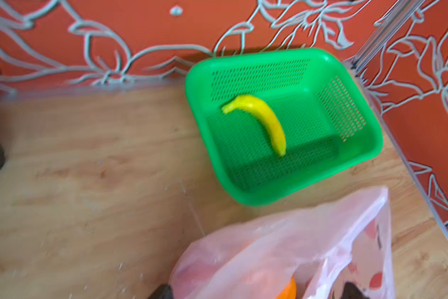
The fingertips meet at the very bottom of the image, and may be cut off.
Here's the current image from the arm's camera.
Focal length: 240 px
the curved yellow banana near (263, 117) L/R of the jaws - right
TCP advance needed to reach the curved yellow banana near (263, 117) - 43.1 cm
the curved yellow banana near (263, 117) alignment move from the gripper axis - right: 2.2 cm; down: 6.3 cm
